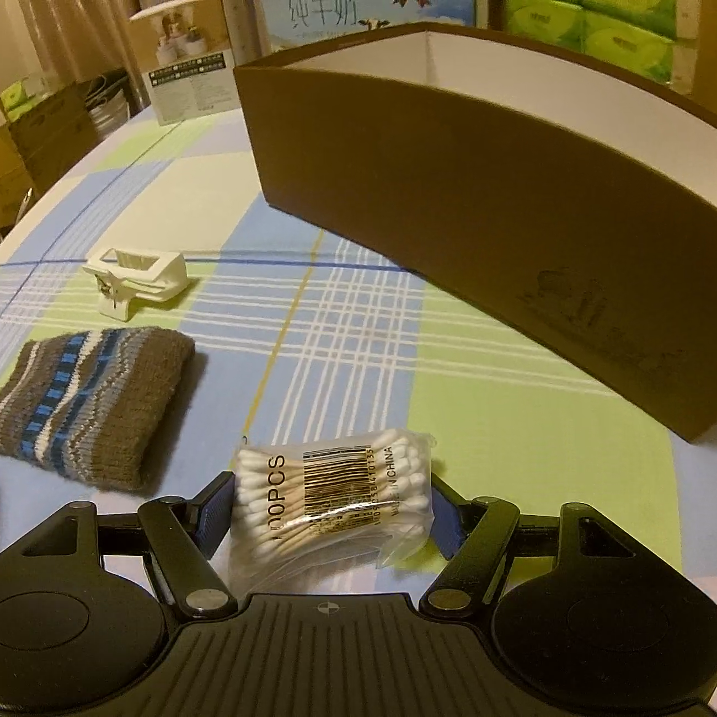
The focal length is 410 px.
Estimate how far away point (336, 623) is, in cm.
5.3
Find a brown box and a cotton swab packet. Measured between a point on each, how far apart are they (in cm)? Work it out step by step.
Brown box: pixel (554, 187), depth ≈ 13.6 cm
Cotton swab packet: pixel (327, 501), depth ≈ 12.0 cm
Difference in the image plane ≈ 14.7 cm
Depth difference = 13.6 - 12.0 = 1.6 cm
Distance = √(difference in the image plane² + depth difference²) = √(14.7² + 1.6²) = 14.8 cm
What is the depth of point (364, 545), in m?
0.12
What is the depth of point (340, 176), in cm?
22.6
